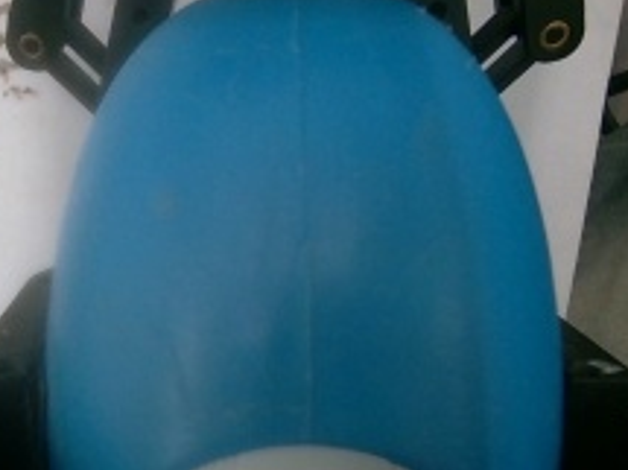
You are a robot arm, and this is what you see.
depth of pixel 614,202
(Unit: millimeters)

432 millimeters

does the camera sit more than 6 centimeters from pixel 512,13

yes

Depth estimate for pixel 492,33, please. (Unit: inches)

5.0 inches

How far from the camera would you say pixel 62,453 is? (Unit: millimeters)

67 millimeters

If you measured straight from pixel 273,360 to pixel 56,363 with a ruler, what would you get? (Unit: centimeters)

2.6 centimeters

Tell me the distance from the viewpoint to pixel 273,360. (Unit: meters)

0.063 meters

